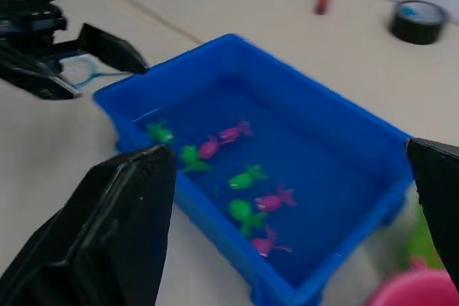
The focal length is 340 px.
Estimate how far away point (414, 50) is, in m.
0.580
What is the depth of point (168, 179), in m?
0.093
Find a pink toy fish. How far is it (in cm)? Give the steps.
Location: (268, 203)
Edges: (255, 203), (293, 194)
Apparent span = sqrt((293 - 255)^2 + (203 - 194)^2) = 39 px
Actual span: about 3.8 cm
Distance = focal length * actual span / apparent span = 340 * 3.8 / 39 = 33.1 cm
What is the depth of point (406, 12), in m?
0.615
